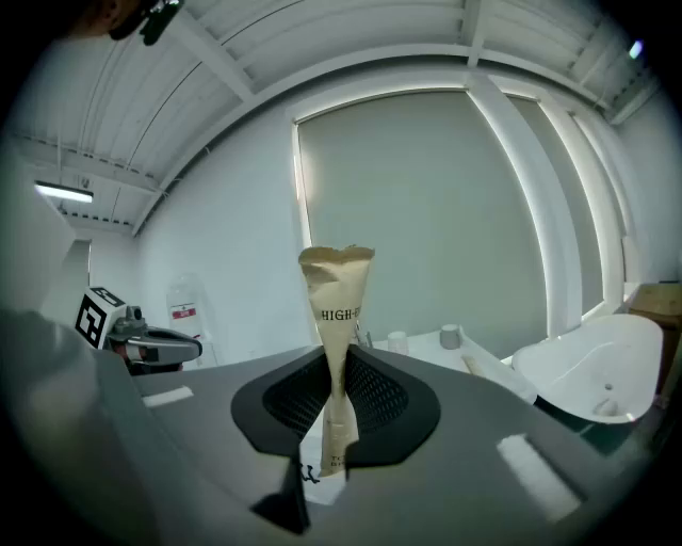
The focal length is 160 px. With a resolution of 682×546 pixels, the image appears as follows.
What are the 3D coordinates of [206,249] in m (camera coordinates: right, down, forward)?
(-1.110, -0.163, 1.079)

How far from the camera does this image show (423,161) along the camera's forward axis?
0.843 m

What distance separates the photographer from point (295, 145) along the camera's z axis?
1041 millimetres

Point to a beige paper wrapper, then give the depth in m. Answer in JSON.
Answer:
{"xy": [339, 309], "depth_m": 0.090}

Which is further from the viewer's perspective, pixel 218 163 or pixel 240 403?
pixel 218 163

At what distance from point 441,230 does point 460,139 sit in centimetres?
73.0

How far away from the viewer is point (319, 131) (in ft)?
3.413

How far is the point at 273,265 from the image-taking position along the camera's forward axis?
0.887 m

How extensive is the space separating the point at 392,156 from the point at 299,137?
30.86 inches

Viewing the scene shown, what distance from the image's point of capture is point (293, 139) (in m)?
1.014

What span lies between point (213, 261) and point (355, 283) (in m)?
1.380

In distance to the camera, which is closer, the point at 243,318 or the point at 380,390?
the point at 380,390

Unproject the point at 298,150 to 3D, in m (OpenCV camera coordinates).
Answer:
(-0.334, -0.910, 1.056)

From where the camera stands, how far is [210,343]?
3.424 ft

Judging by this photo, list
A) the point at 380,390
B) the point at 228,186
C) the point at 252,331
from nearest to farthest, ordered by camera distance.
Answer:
the point at 380,390 < the point at 252,331 < the point at 228,186

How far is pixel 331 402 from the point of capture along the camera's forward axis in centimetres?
9.5

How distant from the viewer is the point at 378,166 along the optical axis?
91.2cm

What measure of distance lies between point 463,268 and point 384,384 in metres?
0.959
